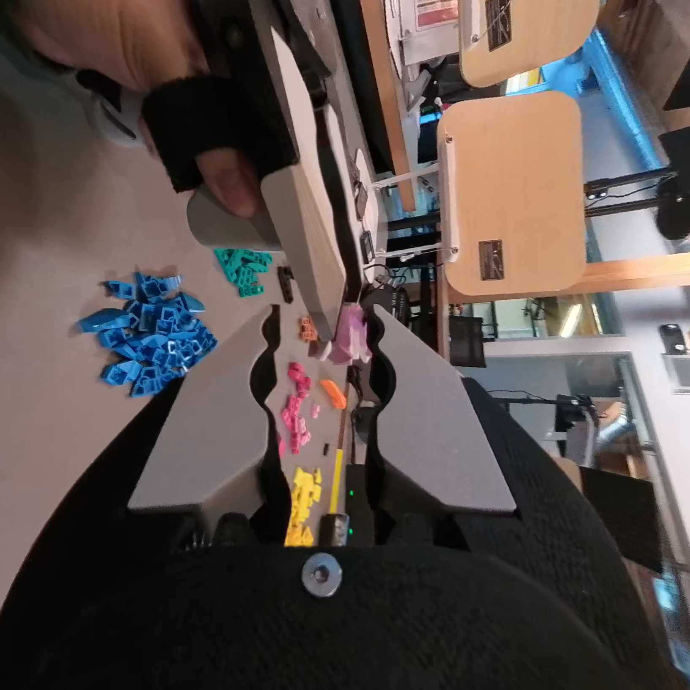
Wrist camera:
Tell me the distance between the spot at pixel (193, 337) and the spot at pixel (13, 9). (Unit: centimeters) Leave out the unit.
16.2
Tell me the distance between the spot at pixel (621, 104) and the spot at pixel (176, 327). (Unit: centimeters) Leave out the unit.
574.4
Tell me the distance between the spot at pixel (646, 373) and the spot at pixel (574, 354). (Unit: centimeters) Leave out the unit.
58.9
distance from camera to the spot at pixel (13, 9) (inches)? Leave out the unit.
4.1
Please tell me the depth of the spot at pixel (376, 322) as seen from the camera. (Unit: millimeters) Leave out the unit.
122
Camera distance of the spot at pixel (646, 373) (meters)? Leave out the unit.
3.497
